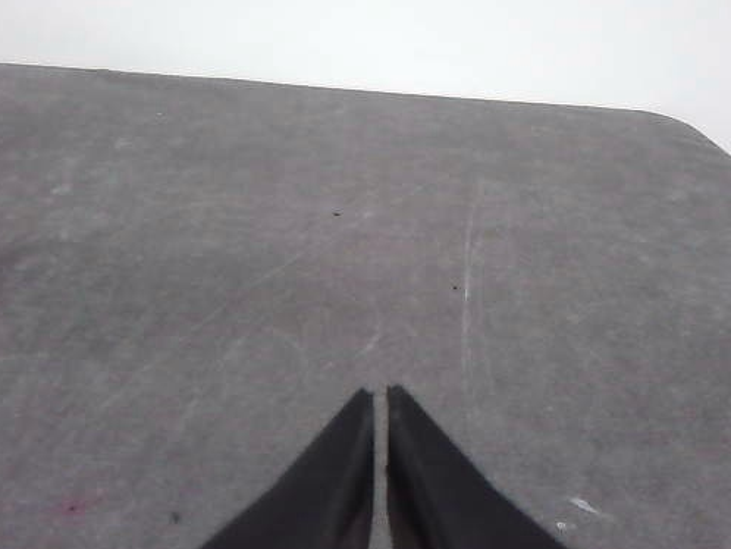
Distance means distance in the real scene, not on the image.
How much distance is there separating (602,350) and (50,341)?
0.276 metres

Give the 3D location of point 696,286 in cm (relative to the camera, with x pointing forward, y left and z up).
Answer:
(41.1, -20.6, -0.8)

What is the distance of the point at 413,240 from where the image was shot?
1.427 ft

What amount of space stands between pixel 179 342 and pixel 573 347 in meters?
0.201

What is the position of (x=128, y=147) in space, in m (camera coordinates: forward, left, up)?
(0.522, 0.185, 0.099)

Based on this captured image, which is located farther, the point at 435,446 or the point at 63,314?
the point at 63,314

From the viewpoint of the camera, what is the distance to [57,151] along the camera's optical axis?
505mm

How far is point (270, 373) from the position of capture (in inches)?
12.40

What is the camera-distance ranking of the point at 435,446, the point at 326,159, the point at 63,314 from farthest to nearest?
the point at 326,159 → the point at 63,314 → the point at 435,446

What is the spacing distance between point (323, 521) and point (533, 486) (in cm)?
21.1

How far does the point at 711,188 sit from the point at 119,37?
574mm

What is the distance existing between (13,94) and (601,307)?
1.751 feet

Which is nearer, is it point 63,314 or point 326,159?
point 63,314

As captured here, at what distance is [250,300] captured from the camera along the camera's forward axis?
36.4cm

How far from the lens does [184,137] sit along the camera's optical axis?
54.9 cm

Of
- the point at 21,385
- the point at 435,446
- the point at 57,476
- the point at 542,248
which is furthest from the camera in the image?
the point at 542,248

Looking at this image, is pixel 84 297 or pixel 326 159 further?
pixel 326 159

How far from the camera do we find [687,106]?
69.9 centimetres

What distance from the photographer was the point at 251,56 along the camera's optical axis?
679mm

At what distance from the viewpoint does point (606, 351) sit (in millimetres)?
349

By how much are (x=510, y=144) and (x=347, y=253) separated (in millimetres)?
259

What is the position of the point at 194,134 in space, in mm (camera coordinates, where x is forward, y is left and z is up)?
(558, 143, 118)

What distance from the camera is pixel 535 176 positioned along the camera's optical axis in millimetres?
540
